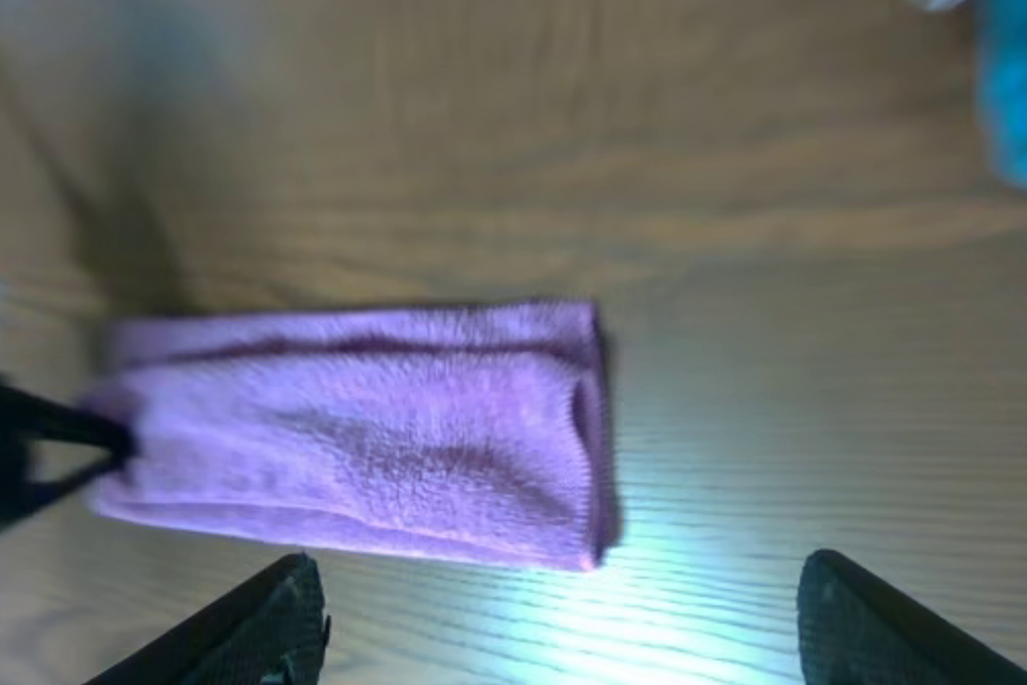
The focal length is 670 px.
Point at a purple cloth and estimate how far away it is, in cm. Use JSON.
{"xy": [379, 432], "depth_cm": 32.1}
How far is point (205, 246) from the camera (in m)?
0.358
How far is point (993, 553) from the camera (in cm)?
22.3
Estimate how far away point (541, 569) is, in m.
0.293
